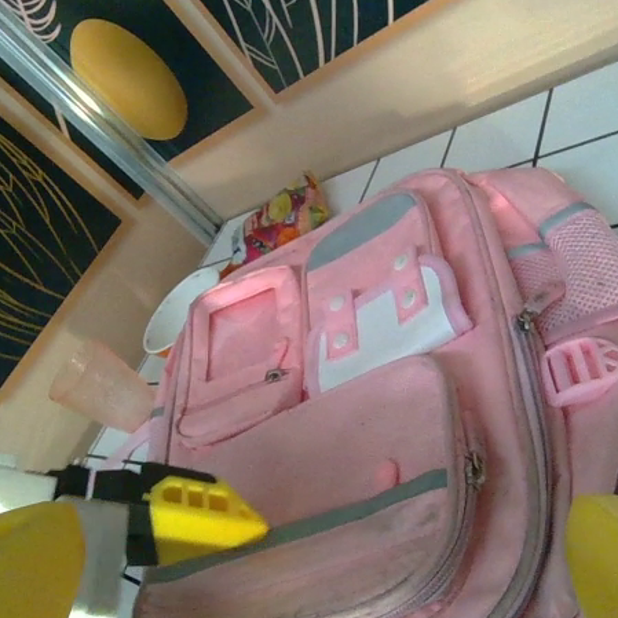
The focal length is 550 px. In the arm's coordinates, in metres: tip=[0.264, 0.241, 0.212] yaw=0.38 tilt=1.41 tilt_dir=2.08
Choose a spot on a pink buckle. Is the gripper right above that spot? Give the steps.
Pink buckle: at (581, 366)
Where the gripper would land: below the image
Gap right in the image ≈ 0.043 m
Gap up in the image ≈ 0.143 m
Image right, in the arm's axes = (cos(yaw), sin(yaw)) = (cos(0.38), sin(0.38)) = (0.929, 0.371)
Image up, in the arm's axes = (-sin(yaw), cos(yaw)) = (-0.371, 0.929)
Move = gap right * image right + gap up * image up = 0.043 * (0.929, 0.371) + 0.143 * (-0.371, 0.929) = (-0.013, 0.149) m
New position = tip + move = (0.264, 0.241) + (-0.013, 0.149) = (0.251, 0.390) m
Distance to move = sqrt((-0.013)^2 + 0.149^2) = 0.150 m
Lined up (within 0.02 m)? 0.150 >= 0.02, so no
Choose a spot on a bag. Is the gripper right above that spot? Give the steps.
Bag: at (410, 383)
Where the gripper would land: below the image
Gap right in the image ≈ -0.035 m
Gap up in the image ≈ 0.161 m
Image right, in the arm's axes = (cos(yaw), sin(yaw)) = (cos(0.38), sin(0.38)) = (0.929, 0.371)
Image up, in the arm's axes = (-sin(yaw), cos(yaw)) = (-0.371, 0.929)
Move = gap right * image right + gap up * image up = -0.035 * (0.929, 0.371) + 0.161 * (-0.371, 0.929) = (-0.092, 0.137) m
New position = tip + move = (0.264, 0.241) + (-0.092, 0.137) = (0.172, 0.378) m
Distance to move = sqrt((-0.092)^2 + 0.137^2) = 0.165 m
Lined up (within 0.02 m)? 0.165 >= 0.02, so no
